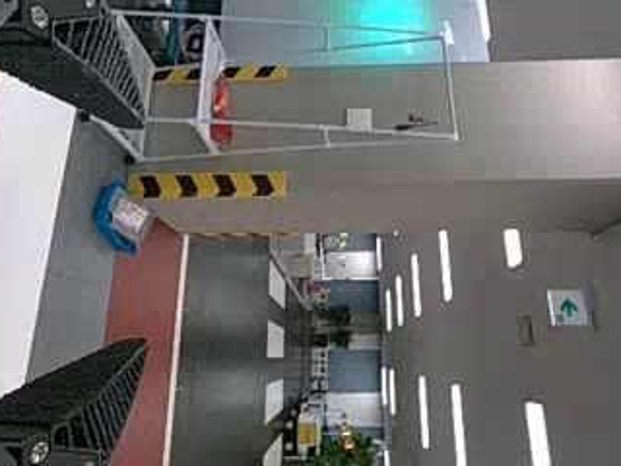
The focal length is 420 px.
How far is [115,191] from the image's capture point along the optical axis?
1.875 meters

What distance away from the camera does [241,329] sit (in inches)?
187.03

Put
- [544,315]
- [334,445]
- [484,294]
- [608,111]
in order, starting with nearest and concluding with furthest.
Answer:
[608,111]
[544,315]
[484,294]
[334,445]

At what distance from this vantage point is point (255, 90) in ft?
7.262

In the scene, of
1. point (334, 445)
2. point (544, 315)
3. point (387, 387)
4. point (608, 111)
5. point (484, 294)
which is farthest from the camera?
point (387, 387)

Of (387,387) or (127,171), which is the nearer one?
(127,171)

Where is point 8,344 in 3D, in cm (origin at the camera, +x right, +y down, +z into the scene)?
(-21.9, 8.1, 30.4)

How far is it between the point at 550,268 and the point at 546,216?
1.022m

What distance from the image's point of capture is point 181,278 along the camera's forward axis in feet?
9.605

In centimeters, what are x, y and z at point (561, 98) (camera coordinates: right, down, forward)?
(124.8, -67.1, 206.8)

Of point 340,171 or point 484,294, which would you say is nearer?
point 340,171

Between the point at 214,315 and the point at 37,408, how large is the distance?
12.170 ft

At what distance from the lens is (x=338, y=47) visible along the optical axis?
216.7 cm

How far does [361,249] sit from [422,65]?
1229.2 centimetres

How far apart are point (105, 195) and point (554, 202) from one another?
2223 mm

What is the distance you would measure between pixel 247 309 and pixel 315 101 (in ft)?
11.167

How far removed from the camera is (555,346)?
3.172m

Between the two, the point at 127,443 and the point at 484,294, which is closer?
the point at 127,443

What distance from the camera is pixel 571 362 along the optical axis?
2.954m

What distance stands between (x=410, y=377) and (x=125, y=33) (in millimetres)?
8932

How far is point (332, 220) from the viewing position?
2516mm

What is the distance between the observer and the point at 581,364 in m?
2.846

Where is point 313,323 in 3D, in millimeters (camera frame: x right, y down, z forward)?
(99, 3132, 14654)
